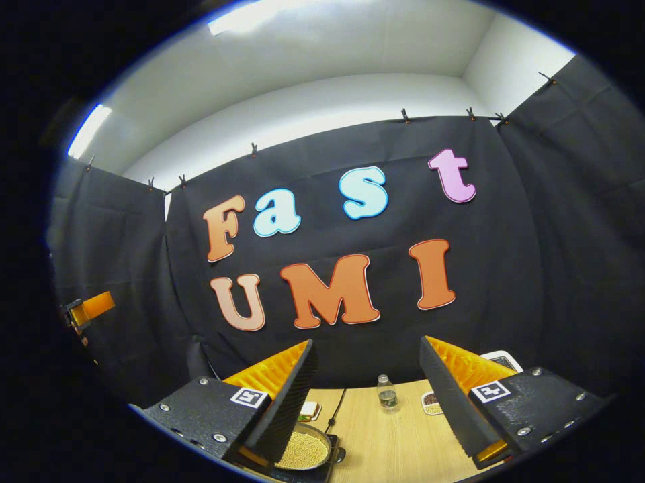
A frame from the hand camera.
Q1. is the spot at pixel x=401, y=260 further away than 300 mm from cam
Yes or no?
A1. yes

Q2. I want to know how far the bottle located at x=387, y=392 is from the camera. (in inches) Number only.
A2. 18.4

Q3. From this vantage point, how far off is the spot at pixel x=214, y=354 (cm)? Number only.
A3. 92.4

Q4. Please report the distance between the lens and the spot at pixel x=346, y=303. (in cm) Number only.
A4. 76.0

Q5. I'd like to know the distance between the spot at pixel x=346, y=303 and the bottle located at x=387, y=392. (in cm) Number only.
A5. 39.2

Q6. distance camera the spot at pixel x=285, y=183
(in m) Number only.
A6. 0.900

